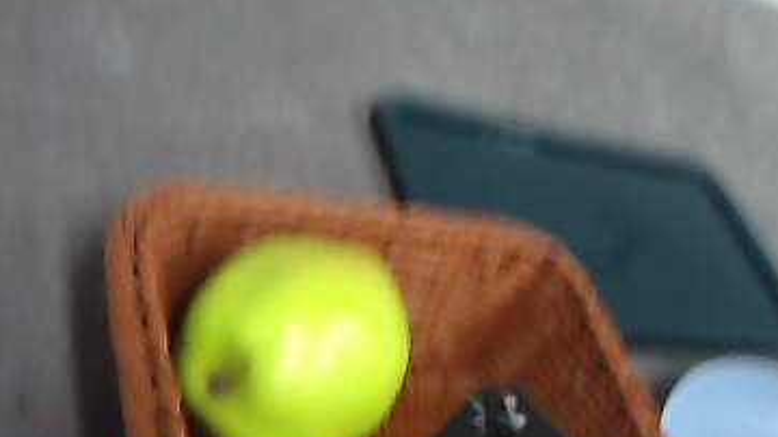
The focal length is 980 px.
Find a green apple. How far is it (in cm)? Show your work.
Position in the image: (297, 329)
Edge pixels: (182, 335), (404, 369)
Size in pixels = √((404 − 182)² + (369 − 335)²) = 225 px
True size ≈ 7.1 cm
Distance from the camera = focal length × true size ÷ size in pixels = 980 × 7.1 ÷ 225 = 30.9 cm
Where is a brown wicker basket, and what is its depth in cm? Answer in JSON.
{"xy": [504, 306], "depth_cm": 42.0}
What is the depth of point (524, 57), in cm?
67.2
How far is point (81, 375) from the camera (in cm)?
33.7
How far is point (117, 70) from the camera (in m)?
0.450
